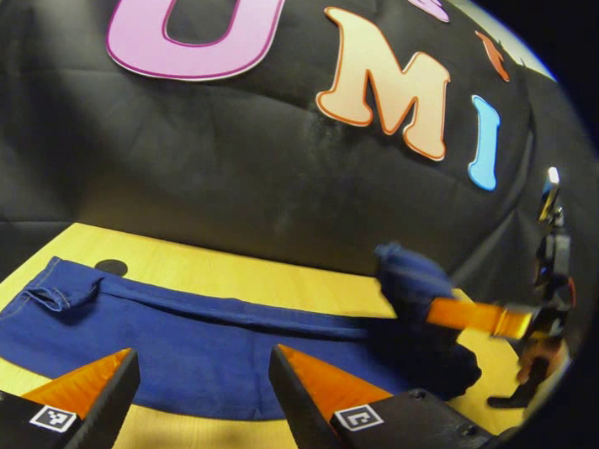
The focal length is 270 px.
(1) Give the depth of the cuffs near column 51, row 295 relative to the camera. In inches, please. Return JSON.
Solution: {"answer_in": 6.9}
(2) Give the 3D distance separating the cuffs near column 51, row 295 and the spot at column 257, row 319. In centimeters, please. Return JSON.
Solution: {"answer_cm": 25.0}
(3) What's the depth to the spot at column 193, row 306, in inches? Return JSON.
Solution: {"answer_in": 11.6}
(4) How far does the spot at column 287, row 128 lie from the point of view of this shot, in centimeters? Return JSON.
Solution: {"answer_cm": 41.6}
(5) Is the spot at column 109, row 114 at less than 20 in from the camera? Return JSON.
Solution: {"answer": true}
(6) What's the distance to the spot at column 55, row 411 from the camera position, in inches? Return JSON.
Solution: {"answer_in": 1.5}
